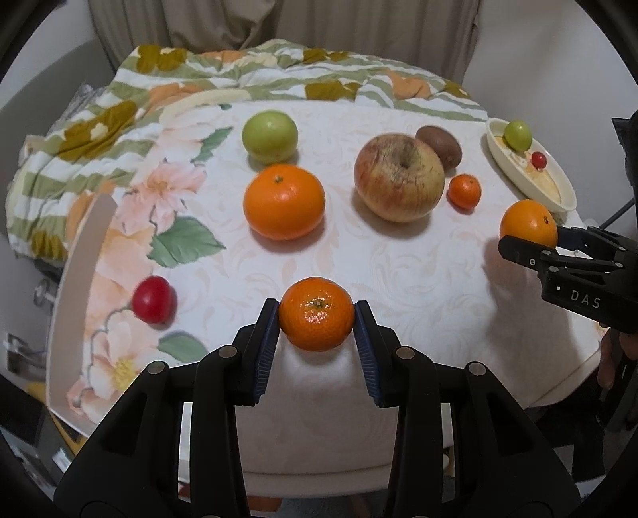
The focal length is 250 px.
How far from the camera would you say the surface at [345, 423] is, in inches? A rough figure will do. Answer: 5 in
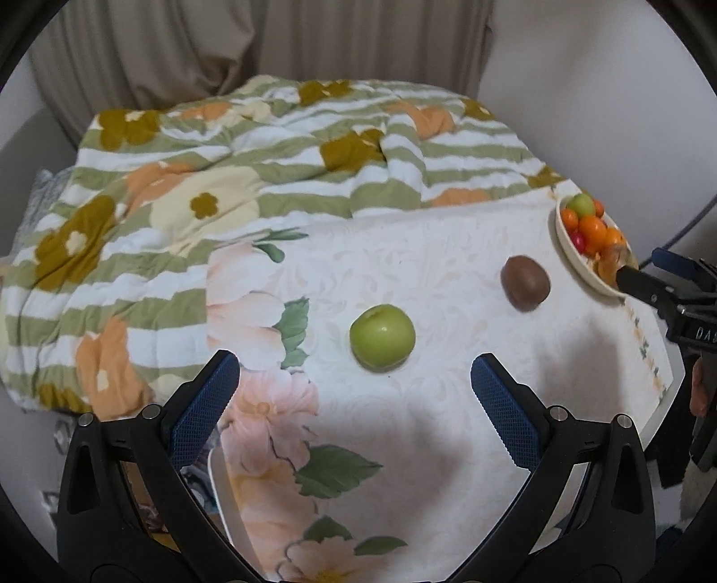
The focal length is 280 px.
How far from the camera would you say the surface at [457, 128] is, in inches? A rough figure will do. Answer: 32 in
